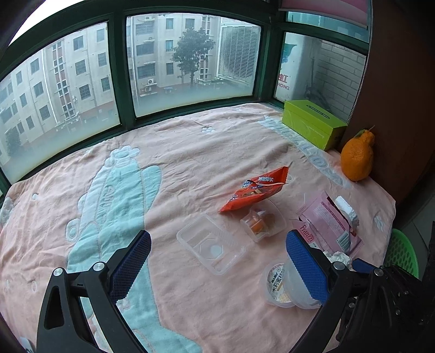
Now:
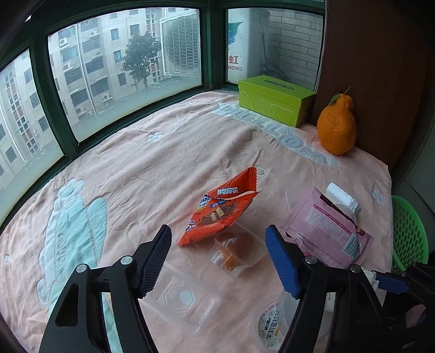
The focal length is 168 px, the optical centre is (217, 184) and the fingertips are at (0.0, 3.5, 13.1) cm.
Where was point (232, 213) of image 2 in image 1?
[268, 193]
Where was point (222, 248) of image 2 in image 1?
[255, 215]
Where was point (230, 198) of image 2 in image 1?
[267, 184]
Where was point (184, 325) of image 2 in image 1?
[209, 271]
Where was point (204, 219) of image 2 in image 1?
[244, 195]
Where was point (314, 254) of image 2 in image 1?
[317, 239]
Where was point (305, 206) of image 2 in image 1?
[315, 202]
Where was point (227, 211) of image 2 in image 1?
[264, 192]
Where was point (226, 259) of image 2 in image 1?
[256, 223]
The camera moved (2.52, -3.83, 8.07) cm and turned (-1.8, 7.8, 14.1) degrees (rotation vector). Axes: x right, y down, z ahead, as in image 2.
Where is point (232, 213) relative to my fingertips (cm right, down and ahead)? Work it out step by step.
Same point in image 1: (268, 193)
Lens distortion: small
Corrected for the turn = (268, 193) rotated by (1.8, -7.8, -14.1) degrees = (244, 178)
Disparity in y = 178 − 213 = -35 px
Pixels from centre = 178 − 184 = -6 px
Depth = (focal length × move down − pixels from centre × move ahead) ÷ disparity = (168 × (-3.83) − (-6) × 8.07) ÷ (-35) = (-643.44 − (-48.42)) ÷ (-35) = -595.02 ÷ (-35) = 17.0 cm
Right of the camera = (x − centre x) × depth ÷ focal length = (232 − 217) × 17.0 ÷ 168 = 1.5 cm
Down from the camera = (y − centre y) × depth ÷ focal length = (213 − 184) × 17.0 ÷ 168 = 2.9 cm
Offset = (right, down, depth) − fingertips = (1.5, 2.9, 17.0) − (0.0, 3.5, 13.1) = (1.5, -0.6, 3.9) cm
Would closing now pinch that exact spot? no
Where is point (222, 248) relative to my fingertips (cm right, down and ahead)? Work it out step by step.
Same point in image 1: (255, 215)
Lens distortion: small
Corrected for the turn = (255, 215) rotated by (1.8, -7.8, -14.1) degrees = (237, 202)
Disparity in y = 202 − 248 = -46 px
Pixels from centre = 202 − 184 = 18 px
Depth = (focal length × move down − pixels from centre × move ahead) ÷ disparity = (168 × (-3.83) − 18 × 8.07) ÷ (-46) = (-643.44 − 145.26) ÷ (-46) = -788.7 ÷ (-46) = 17.1 cm
Right of the camera ≈ 0.6 cm
Down from the camera ≈ 6.9 cm
Offset = (right, down, depth) − fingertips = (0.6, 6.9, 17.1) − (0.0, 3.5, 13.1) = (0.6, 3.4, 4.0) cm
Would closing now pinch that exact spot? no
